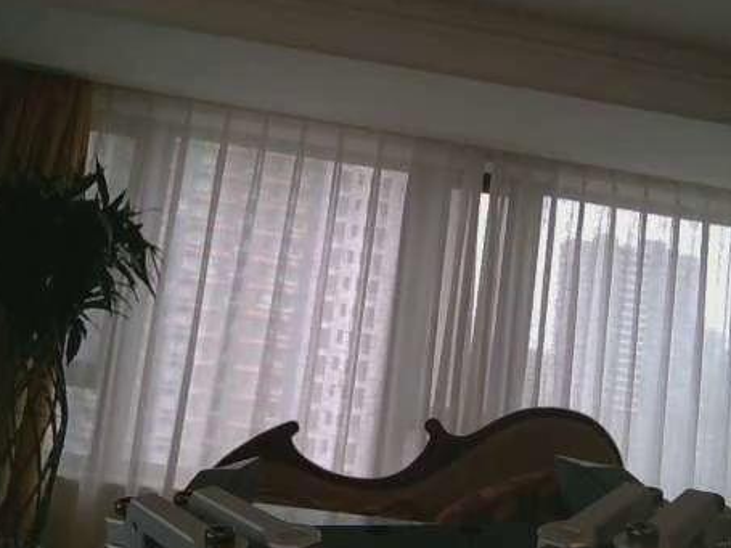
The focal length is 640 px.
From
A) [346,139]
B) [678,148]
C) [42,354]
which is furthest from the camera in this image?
[346,139]

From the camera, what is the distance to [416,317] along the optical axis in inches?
120.76

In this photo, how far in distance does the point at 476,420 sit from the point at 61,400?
1.81 metres

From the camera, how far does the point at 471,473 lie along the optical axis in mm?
2352

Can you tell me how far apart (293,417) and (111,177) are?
4.582ft

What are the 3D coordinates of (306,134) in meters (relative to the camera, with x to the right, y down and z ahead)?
(-0.287, -0.676, 3.152)

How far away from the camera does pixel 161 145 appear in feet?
10.14

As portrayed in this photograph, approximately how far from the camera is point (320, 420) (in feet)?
9.65

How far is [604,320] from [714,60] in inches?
50.77

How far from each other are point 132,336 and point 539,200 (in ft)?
6.85

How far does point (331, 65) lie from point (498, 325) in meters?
1.47

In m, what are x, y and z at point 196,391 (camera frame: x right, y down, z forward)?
(-0.778, 0.543, 2.910)

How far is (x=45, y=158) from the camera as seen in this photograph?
2.87 meters

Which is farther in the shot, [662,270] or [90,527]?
[662,270]

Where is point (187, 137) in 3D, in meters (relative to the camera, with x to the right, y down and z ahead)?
(-0.850, -0.648, 3.098)

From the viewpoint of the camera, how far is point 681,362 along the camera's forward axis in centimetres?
315.9

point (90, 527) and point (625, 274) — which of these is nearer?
point (90, 527)

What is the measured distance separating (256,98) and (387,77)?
714 millimetres

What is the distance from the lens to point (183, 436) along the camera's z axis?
2.87 metres

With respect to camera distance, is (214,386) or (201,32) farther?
(214,386)

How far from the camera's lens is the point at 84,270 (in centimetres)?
222.8

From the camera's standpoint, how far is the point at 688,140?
2.59 m

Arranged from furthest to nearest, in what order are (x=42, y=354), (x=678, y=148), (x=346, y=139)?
(x=346, y=139) > (x=678, y=148) > (x=42, y=354)
